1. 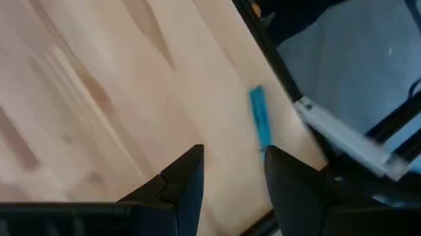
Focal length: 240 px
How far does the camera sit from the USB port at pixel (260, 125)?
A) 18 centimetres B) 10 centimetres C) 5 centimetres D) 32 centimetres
D

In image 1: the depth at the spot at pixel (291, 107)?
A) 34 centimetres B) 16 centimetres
A

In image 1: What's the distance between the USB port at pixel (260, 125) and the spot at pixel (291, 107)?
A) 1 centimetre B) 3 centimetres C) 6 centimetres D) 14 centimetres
C

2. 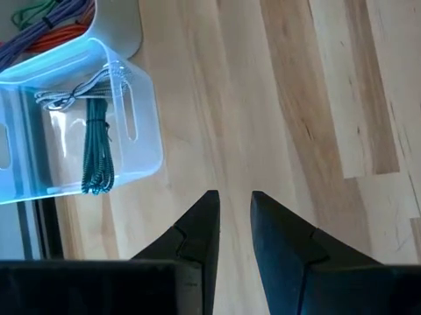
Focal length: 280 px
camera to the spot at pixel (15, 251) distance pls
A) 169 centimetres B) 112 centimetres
A

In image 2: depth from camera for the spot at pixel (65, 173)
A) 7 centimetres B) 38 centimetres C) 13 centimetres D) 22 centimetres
B

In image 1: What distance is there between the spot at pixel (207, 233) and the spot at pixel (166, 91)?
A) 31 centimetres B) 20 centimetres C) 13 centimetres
B

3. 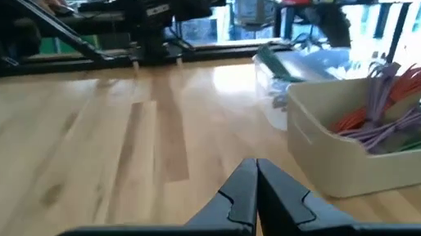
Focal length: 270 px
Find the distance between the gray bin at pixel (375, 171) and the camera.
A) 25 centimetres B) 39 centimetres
A

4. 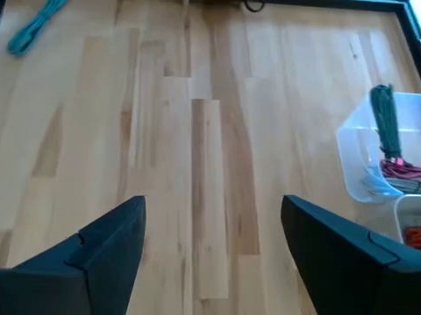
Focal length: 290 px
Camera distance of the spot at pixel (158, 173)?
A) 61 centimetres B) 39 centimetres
B

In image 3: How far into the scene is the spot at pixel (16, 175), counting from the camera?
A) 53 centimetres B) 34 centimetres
B

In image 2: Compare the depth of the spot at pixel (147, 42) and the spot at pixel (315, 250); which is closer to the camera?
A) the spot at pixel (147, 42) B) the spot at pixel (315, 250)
B

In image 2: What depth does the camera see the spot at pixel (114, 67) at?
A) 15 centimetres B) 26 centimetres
B

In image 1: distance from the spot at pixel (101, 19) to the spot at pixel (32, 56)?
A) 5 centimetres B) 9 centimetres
B

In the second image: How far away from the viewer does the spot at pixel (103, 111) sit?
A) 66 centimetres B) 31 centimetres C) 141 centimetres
B

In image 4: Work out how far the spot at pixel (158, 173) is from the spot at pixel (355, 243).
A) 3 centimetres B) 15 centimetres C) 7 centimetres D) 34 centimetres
D

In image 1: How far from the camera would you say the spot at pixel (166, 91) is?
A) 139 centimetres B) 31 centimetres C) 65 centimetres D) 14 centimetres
B

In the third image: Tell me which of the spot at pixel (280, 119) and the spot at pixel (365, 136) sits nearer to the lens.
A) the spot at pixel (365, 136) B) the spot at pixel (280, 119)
A

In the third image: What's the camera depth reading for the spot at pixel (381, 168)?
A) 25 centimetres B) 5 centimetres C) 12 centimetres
A

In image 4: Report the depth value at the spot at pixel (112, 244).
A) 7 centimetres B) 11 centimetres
A

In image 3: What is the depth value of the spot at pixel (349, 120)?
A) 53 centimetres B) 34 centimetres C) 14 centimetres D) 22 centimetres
B

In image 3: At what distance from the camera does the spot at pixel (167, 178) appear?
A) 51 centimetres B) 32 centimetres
B

